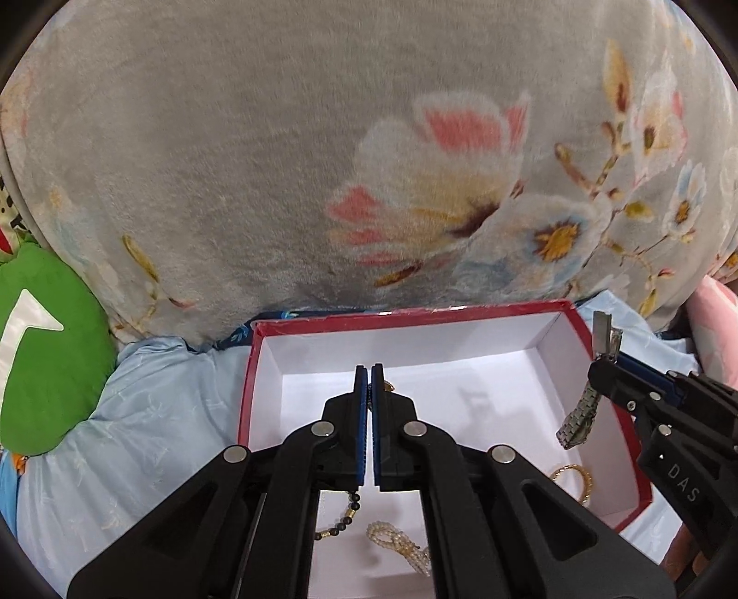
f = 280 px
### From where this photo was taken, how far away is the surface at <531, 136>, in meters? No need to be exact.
The depth is 0.19 meters.

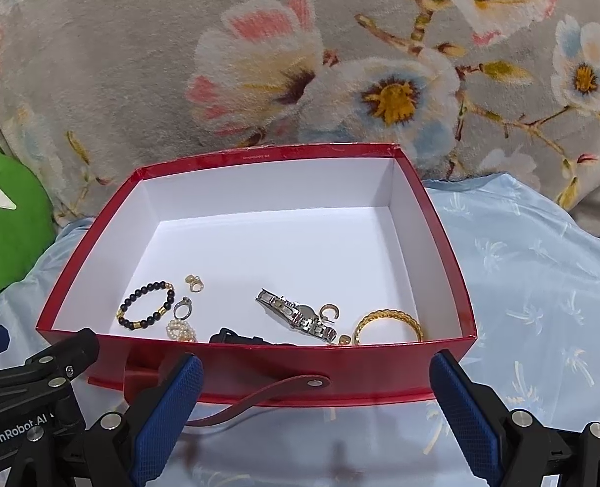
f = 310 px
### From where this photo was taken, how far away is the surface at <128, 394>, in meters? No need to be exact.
The depth is 0.17 meters.

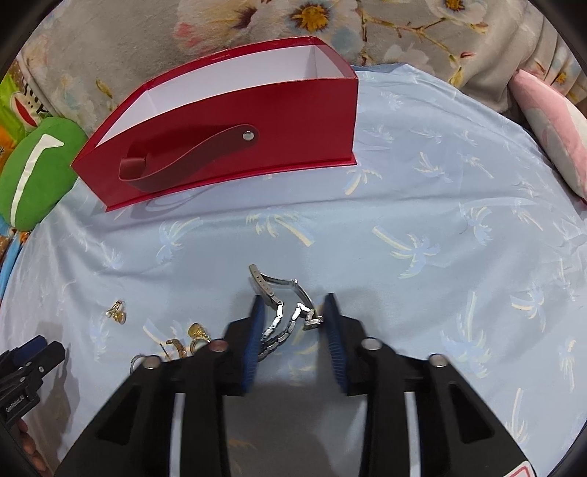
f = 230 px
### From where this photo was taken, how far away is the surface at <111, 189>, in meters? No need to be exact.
The depth is 0.21 meters.

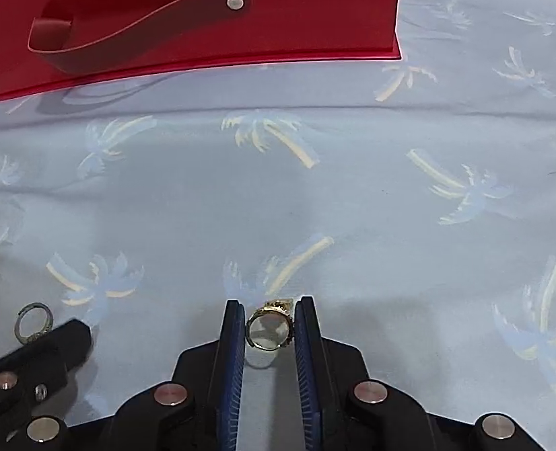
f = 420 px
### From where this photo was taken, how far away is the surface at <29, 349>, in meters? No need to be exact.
The depth is 0.12 meters.

